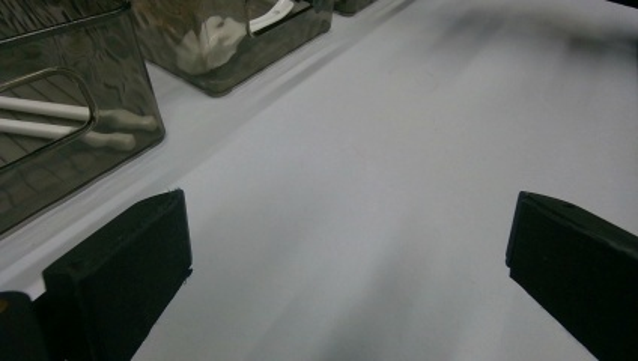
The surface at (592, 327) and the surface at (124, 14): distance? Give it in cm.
19.4 centimetres.
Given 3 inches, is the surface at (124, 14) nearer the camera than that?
No.
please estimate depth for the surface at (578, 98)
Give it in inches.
10.7 inches.
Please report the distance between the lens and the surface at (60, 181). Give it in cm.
15.9 centimetres.
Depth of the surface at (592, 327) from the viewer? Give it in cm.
6.5 centimetres.
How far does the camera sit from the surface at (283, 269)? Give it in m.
0.152 metres.
